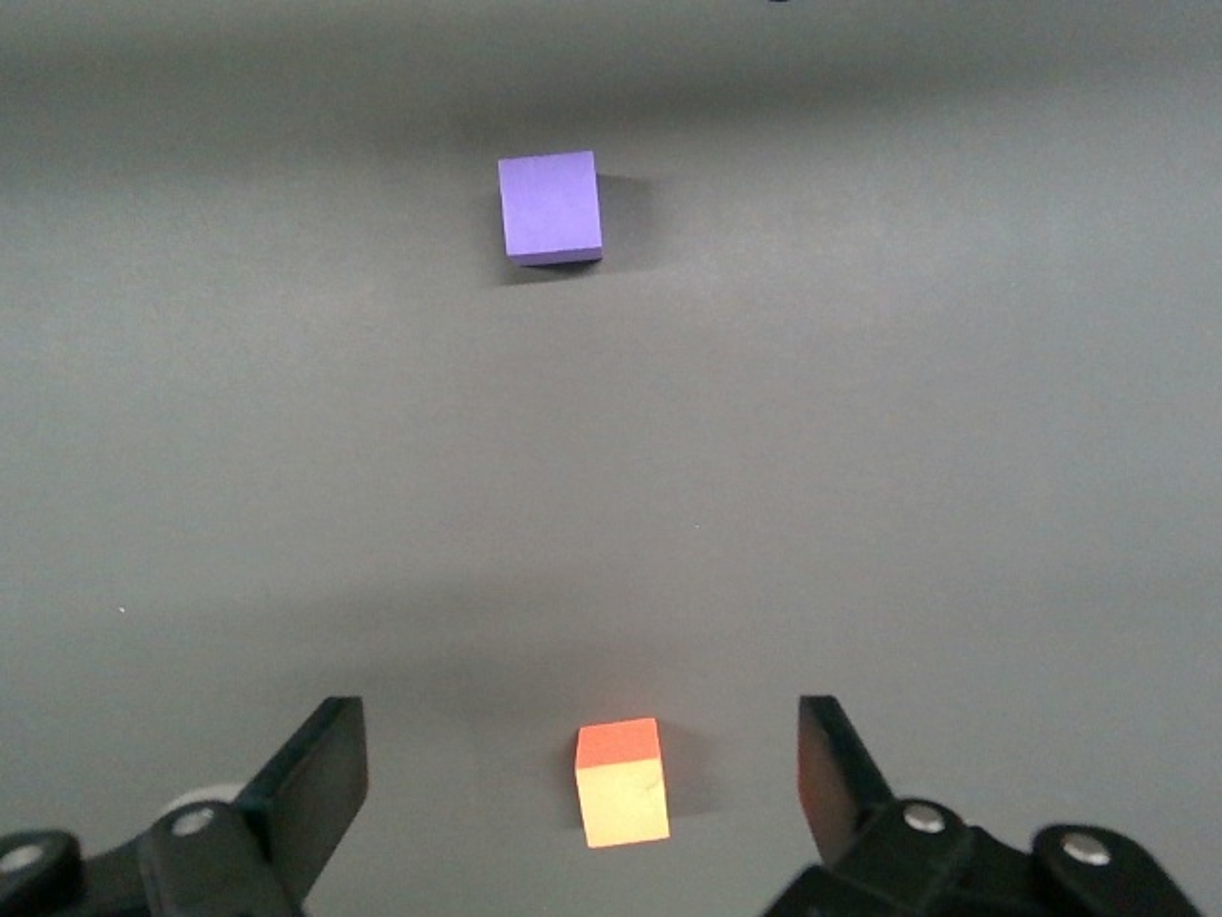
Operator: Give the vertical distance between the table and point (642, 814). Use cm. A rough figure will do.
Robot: 6cm
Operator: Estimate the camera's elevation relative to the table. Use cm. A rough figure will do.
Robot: 55cm
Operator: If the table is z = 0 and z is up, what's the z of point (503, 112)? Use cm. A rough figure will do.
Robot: 0cm
